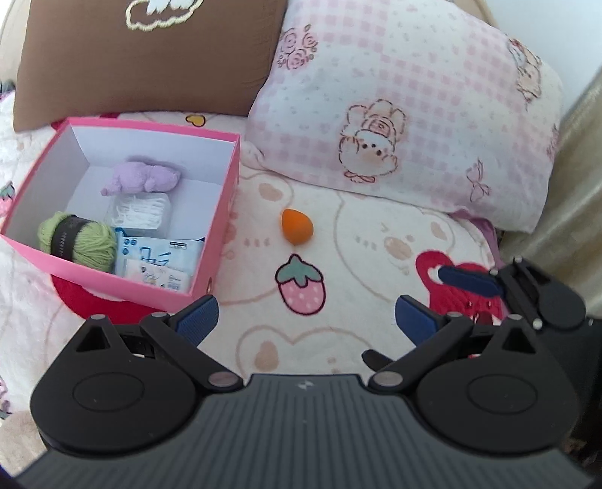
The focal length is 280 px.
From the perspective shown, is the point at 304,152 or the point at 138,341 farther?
the point at 304,152

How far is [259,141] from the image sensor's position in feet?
1.368

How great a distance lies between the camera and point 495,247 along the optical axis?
0.449m

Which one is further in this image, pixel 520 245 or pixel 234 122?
pixel 520 245

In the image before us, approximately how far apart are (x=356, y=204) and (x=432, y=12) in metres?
0.360

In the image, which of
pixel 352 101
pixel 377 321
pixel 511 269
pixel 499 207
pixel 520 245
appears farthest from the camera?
pixel 520 245

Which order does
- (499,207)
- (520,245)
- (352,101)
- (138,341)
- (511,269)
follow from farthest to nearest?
(520,245) > (499,207) > (352,101) > (511,269) > (138,341)

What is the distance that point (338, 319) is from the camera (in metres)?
0.345

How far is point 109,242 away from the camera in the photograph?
0.918 ft

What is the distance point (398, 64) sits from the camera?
359mm

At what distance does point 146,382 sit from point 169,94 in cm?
50.4

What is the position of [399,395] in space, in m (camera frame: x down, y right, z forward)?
(0.038, 0.022, 0.055)

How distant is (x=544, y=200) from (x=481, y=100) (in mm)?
310

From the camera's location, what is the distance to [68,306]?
0.866ft

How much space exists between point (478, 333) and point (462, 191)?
1.440ft

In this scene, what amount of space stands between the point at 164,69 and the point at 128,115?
0.133 meters

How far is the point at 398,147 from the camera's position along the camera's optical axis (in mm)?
411

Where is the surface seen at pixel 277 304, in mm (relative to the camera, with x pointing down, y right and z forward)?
(90, -34, 342)

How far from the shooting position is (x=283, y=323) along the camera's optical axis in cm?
33.0

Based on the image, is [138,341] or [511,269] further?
[511,269]

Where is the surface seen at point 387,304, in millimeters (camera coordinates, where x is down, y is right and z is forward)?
(100, 115, 367)

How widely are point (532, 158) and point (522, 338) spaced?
54.9 cm

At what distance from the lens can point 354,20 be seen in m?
0.328
